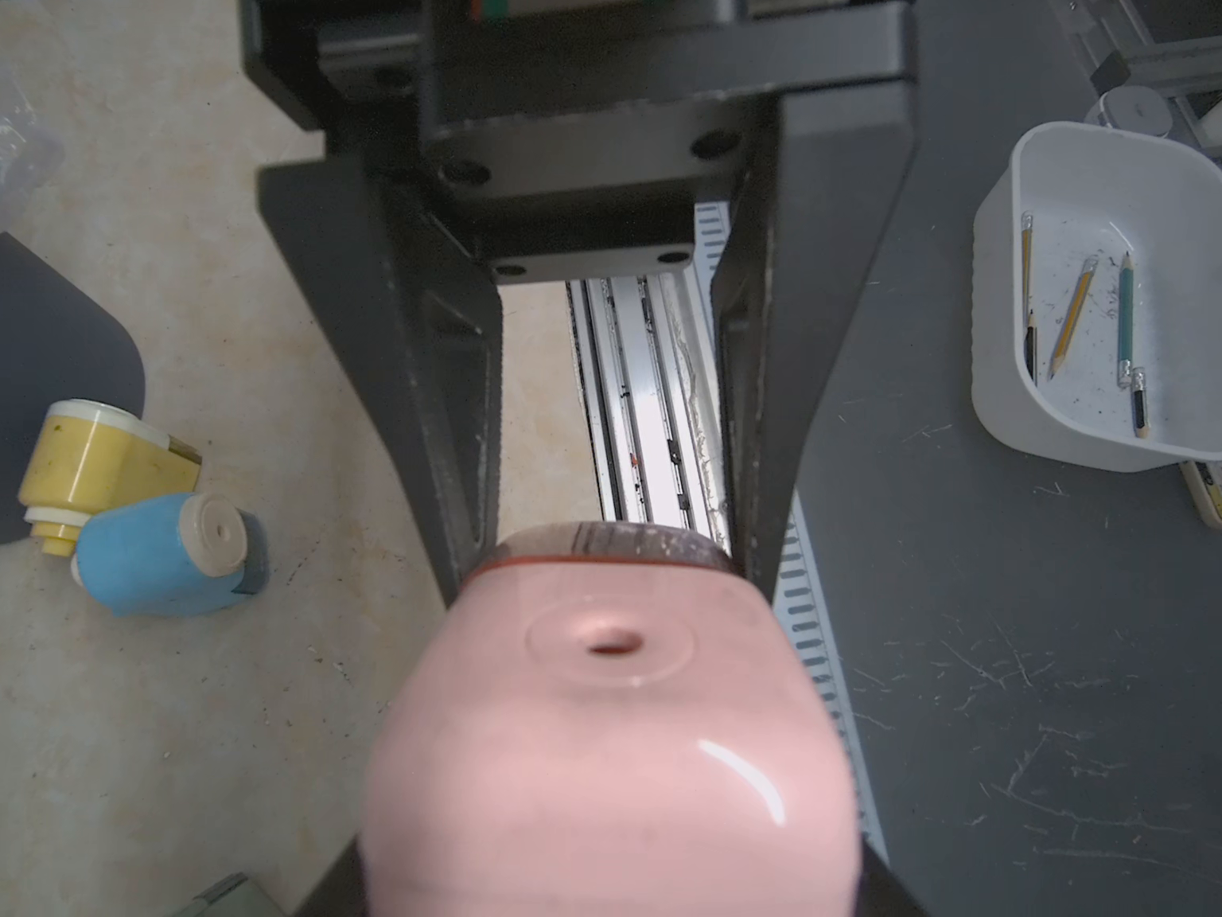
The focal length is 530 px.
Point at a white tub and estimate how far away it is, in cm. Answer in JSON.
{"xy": [1114, 192], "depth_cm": 43.6}
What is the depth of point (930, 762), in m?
0.344
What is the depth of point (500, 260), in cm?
12.6
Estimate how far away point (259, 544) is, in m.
0.378
